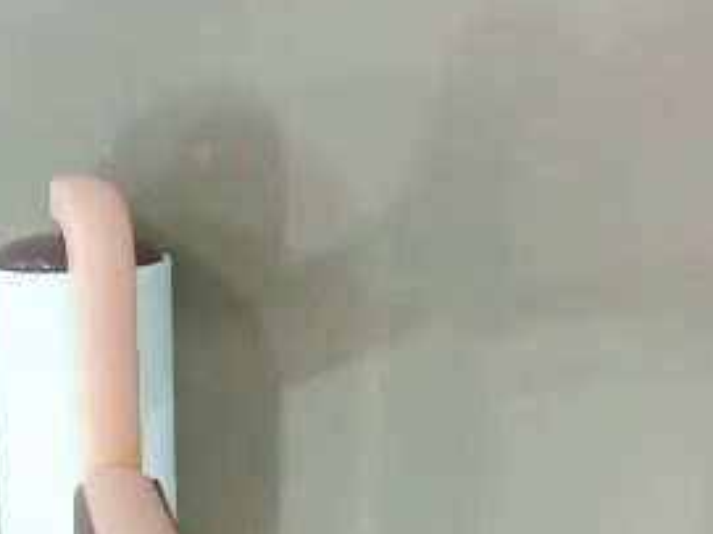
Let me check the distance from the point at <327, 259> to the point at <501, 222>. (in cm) Around 4.2 centimeters.
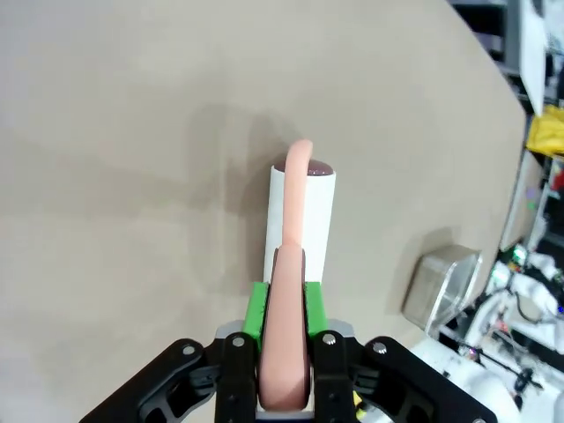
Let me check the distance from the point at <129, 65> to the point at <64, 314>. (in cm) Around 15.3 centimeters.
